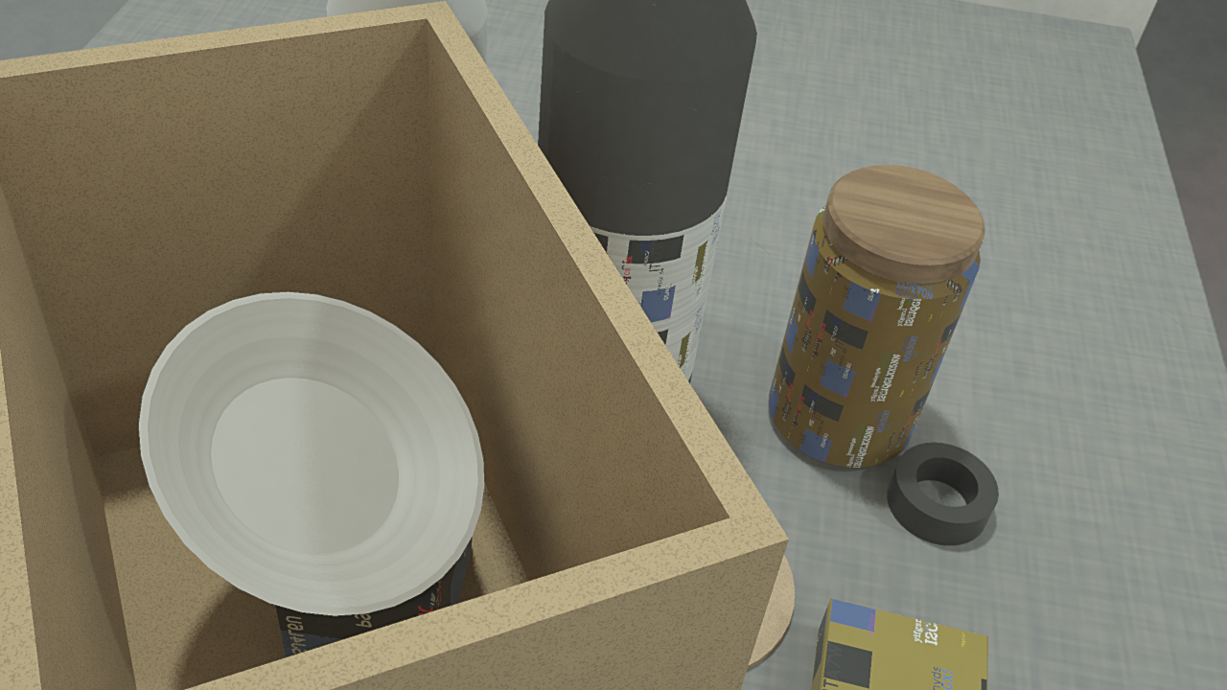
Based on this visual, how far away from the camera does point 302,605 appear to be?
1.423 feet

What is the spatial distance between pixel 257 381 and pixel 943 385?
0.390 metres

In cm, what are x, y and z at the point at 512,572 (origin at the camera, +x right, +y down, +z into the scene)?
(-4.8, 10.8, 56.9)

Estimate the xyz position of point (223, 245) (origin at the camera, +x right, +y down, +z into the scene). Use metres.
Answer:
(-0.176, -0.045, 0.540)

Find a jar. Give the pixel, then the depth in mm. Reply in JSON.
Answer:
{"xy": [874, 312], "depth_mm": 555}

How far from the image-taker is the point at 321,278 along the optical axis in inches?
22.69

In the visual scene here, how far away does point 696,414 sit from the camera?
1.172 feet

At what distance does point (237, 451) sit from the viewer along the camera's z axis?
470 millimetres

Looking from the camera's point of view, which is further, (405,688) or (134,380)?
(134,380)

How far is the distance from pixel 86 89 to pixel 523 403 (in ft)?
0.692

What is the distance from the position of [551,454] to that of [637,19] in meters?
0.173

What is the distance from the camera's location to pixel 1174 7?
2980mm

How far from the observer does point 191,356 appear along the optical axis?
0.465m

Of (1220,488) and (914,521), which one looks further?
(1220,488)

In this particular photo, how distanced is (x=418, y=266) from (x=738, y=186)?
0.936 ft

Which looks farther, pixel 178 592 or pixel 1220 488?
pixel 1220 488

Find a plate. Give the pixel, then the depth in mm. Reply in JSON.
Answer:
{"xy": [312, 453], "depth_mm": 488}

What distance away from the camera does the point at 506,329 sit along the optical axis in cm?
50.0

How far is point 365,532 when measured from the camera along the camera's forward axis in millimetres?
483
